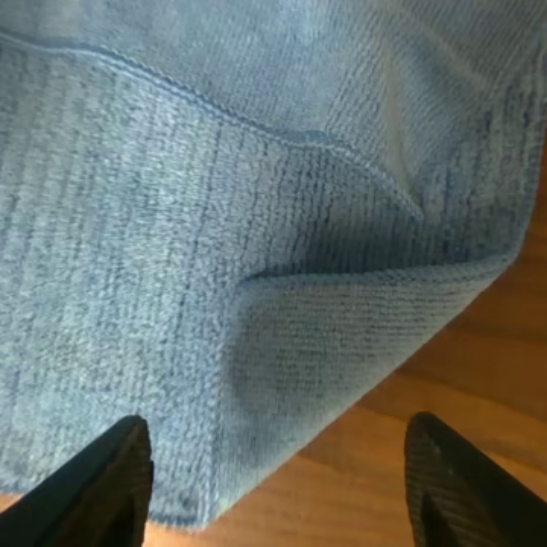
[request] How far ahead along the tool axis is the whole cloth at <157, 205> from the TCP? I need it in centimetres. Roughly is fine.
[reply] 8 cm.
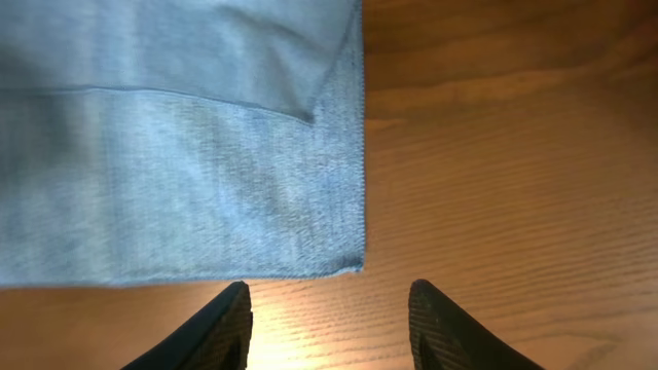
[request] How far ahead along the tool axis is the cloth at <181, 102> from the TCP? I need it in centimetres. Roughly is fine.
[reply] 16 cm.
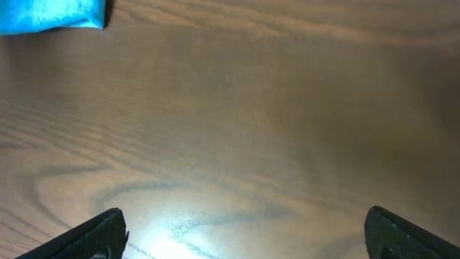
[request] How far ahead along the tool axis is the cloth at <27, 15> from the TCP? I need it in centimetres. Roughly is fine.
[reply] 25 cm.
